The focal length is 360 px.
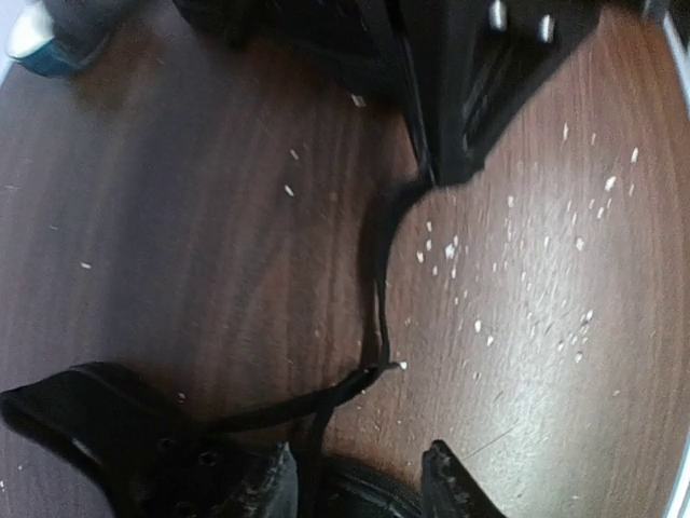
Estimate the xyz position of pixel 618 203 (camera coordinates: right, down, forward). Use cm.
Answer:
(15.7, -4.0, 17.4)

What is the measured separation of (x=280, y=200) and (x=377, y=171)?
0.179ft

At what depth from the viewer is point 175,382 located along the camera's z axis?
18.3 cm

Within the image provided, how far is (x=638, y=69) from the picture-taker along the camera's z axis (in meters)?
0.185

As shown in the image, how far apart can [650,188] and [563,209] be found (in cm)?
7.4

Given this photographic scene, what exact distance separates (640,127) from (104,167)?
372mm

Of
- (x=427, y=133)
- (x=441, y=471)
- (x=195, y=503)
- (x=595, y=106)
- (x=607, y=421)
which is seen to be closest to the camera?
(x=441, y=471)

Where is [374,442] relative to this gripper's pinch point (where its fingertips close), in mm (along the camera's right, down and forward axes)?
(9, 35, 77)

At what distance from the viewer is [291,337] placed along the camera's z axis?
0.181 m

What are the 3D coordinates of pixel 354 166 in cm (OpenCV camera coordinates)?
(0.0, -5.6, 19.0)

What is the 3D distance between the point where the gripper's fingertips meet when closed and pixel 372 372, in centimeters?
8.2

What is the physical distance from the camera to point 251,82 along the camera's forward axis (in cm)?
20.5

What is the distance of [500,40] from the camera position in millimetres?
88

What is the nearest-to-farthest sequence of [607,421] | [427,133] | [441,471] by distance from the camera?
[441,471], [427,133], [607,421]

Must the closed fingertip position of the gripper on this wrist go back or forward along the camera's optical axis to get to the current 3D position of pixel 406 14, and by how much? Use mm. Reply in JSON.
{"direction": "back", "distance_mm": 18}

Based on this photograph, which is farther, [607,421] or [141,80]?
[141,80]

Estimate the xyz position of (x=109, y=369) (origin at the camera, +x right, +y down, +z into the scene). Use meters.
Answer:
(-0.152, 0.062, 0.184)

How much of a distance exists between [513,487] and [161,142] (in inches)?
11.65

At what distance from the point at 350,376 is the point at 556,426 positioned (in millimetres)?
116

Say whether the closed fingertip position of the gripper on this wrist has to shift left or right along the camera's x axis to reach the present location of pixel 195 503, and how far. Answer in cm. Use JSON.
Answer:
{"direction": "left", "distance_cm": 7.0}

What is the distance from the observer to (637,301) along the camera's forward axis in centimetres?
16.6

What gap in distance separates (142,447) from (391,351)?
5.13 inches

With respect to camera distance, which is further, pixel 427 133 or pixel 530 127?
pixel 530 127

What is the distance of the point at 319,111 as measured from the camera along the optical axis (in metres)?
0.197

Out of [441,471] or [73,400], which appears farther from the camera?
[73,400]

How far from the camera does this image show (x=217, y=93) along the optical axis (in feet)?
0.677

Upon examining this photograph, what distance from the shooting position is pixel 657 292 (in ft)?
0.541
